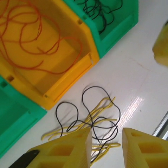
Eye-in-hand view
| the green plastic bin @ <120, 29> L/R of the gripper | right |
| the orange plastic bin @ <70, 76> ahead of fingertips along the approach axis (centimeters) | 12 |
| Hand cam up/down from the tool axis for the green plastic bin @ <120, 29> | up |
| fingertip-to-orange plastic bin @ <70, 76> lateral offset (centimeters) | 5 to the left |
